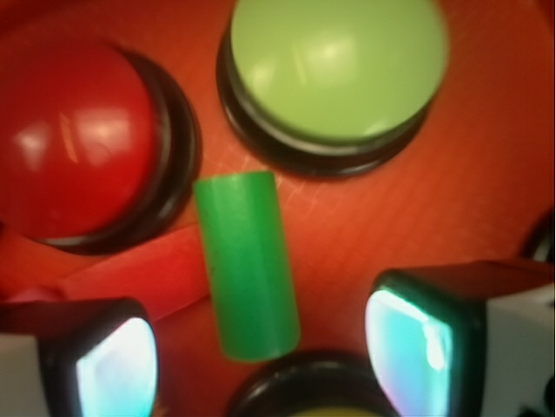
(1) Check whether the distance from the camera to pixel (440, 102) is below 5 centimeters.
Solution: no
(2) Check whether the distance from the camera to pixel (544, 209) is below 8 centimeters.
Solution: no
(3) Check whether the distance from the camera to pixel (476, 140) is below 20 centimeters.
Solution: yes
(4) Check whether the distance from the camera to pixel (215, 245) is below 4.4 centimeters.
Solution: no
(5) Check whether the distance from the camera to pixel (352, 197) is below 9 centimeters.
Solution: no
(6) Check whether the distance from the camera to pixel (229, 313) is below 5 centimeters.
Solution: no
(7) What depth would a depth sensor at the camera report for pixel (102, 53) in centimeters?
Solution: roughly 9.2 centimeters
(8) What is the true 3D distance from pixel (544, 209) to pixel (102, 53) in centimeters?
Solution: roughly 19.2 centimeters
